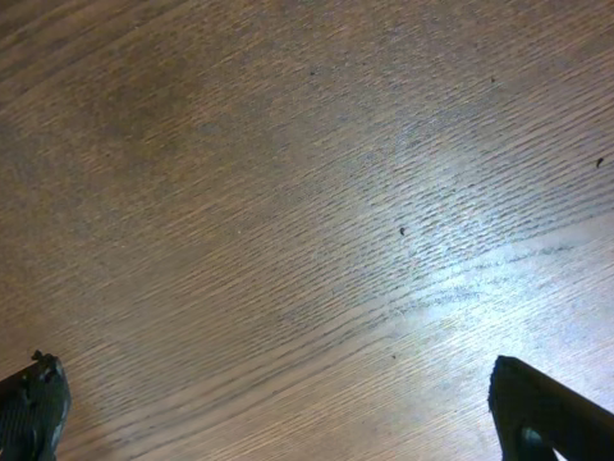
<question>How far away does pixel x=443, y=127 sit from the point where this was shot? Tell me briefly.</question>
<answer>17.5 cm or so.</answer>
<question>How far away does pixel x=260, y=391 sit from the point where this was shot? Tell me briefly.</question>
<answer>20.4 cm or so.</answer>
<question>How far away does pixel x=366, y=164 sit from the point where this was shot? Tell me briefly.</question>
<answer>17.3 cm or so.</answer>
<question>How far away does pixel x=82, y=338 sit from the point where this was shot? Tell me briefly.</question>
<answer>17.2 cm or so.</answer>
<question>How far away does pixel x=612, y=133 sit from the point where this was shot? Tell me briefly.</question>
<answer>19.5 cm or so.</answer>
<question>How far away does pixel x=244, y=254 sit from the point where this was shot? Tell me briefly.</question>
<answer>17.5 cm or so.</answer>
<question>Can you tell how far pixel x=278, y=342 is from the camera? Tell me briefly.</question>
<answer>It's 19.6 cm away.</answer>
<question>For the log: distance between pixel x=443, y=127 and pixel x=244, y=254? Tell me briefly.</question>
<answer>Estimated: 9.7 cm.</answer>
